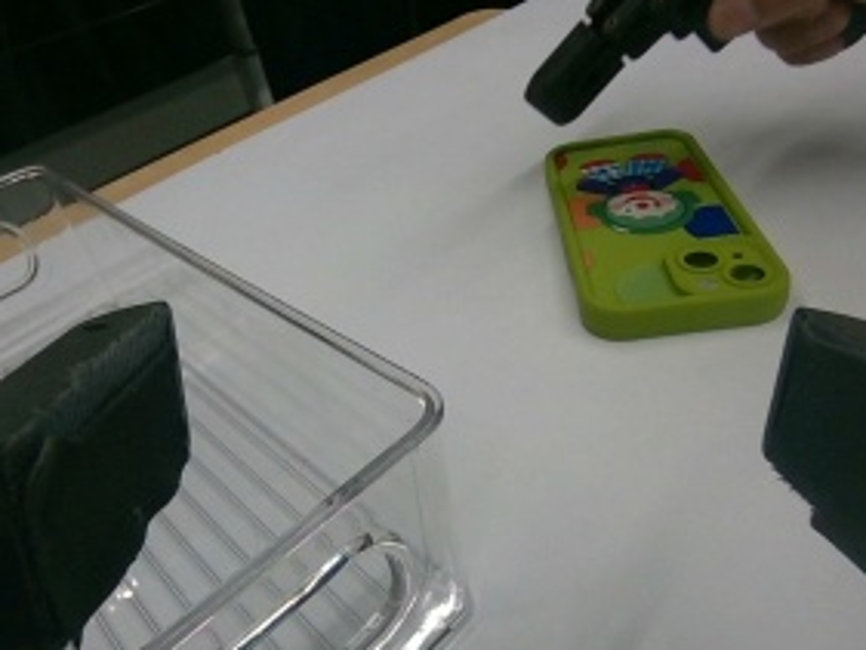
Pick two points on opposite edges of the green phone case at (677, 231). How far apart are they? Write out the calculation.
True size ≈ 7.6 cm
Endpoints: (566, 247), (749, 221)
Apparent size = √((749 - 566)² + (247 - 221)²) = 185 px
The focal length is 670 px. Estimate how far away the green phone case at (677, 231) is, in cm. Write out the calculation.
Distance from the camera = focal length × true size / apparent size = 670 × 7.6 / 185 = 27.5 cm
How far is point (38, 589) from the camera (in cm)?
6.7
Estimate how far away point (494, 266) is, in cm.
30.2
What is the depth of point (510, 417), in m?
0.23
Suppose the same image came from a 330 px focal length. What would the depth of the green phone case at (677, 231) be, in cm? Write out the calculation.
Distance from the camera = focal length × true size / apparent size = 330 × 7.6 / 185 = 13.6 cm
